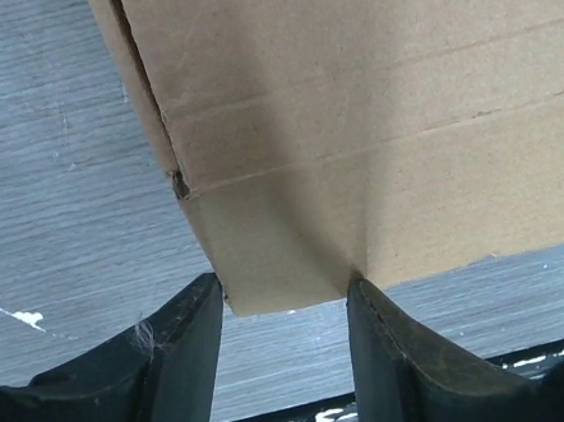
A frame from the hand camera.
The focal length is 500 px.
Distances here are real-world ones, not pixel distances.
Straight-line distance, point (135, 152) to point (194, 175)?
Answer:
Roughly 0.065 m.
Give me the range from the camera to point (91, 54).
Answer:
0.160 m.
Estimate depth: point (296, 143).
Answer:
0.122 m or so.
